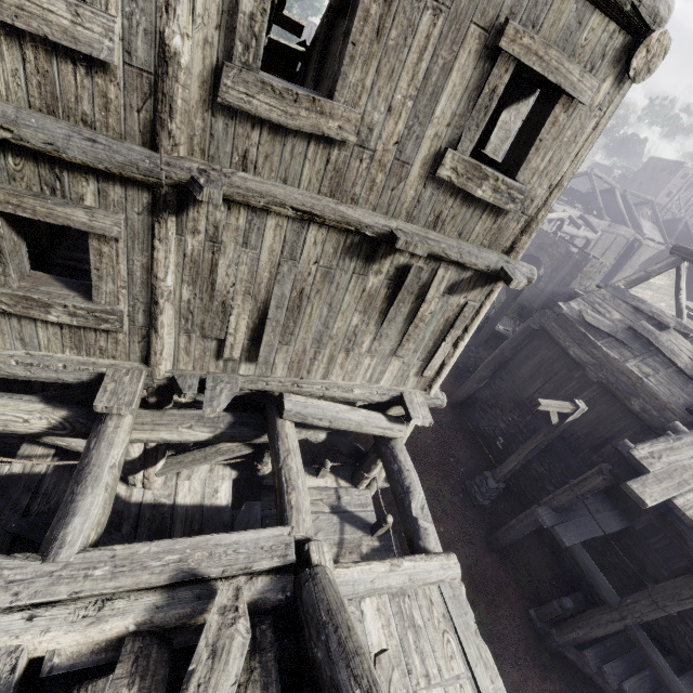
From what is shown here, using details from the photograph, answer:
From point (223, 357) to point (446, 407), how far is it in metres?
11.5

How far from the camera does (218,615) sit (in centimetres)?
285

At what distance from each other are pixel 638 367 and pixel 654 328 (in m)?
1.46

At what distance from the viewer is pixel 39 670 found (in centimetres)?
279

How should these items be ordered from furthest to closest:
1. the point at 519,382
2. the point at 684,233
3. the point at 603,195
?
the point at 684,233
the point at 603,195
the point at 519,382

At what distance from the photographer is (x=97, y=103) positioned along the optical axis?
3055 mm

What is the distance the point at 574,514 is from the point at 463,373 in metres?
8.56

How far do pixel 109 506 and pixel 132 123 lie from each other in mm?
3805

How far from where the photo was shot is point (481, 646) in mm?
4203

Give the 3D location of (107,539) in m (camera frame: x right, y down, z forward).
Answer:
(-3.89, 3.15, 5.64)

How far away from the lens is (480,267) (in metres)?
4.87

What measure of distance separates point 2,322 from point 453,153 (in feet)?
18.0

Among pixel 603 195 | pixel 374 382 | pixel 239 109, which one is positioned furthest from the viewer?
pixel 603 195

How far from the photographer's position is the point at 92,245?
3.69m

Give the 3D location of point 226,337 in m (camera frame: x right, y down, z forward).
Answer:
(-1.62, -0.12, 4.69)

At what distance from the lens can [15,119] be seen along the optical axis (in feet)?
9.50

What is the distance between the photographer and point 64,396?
485cm

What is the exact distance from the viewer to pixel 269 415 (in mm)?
5359

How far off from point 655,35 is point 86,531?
7435mm

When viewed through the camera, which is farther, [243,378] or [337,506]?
[337,506]

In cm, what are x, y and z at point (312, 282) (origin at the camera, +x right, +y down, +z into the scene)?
(-45, -84, 454)

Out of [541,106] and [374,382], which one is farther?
[374,382]

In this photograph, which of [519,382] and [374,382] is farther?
[519,382]
